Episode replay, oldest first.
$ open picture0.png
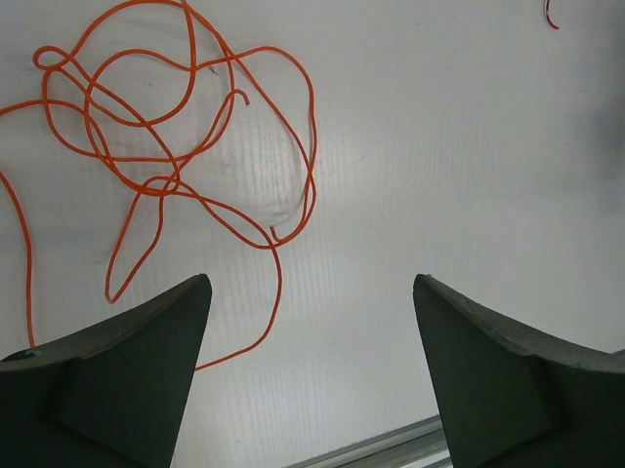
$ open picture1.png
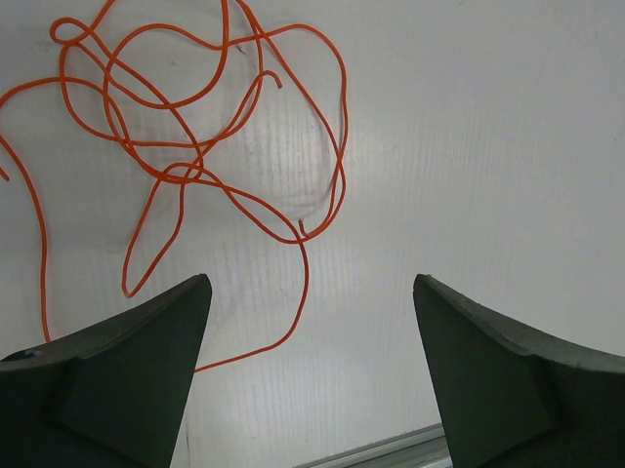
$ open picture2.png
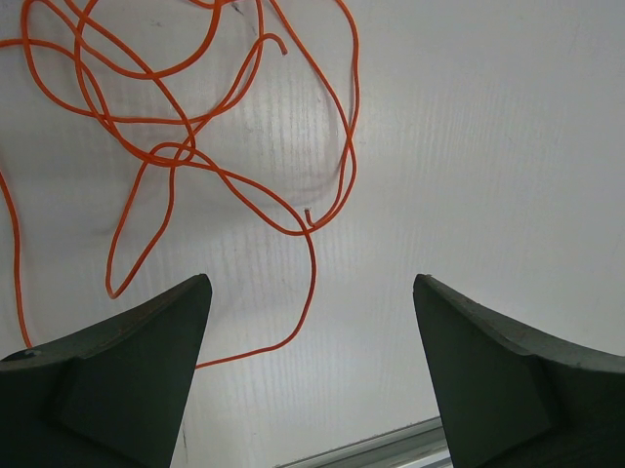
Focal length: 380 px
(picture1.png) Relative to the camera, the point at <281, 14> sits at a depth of 18.9cm.
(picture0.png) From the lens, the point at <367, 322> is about 27.6cm away.
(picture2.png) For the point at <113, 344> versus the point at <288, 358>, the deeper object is the point at <288, 358>.
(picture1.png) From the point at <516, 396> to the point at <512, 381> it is 0.3cm.
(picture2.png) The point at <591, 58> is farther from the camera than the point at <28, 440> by 17.1cm.
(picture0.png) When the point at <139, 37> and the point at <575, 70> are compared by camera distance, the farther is the point at <575, 70>.
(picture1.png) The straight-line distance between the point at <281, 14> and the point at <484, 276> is 21.9cm.
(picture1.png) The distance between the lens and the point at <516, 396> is 7.5cm.
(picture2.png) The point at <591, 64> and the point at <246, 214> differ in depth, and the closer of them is the point at <246, 214>.
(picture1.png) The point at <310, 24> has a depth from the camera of 19.5cm.
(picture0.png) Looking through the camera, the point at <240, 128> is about 21.4cm away.
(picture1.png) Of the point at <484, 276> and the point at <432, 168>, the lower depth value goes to the point at <432, 168>.
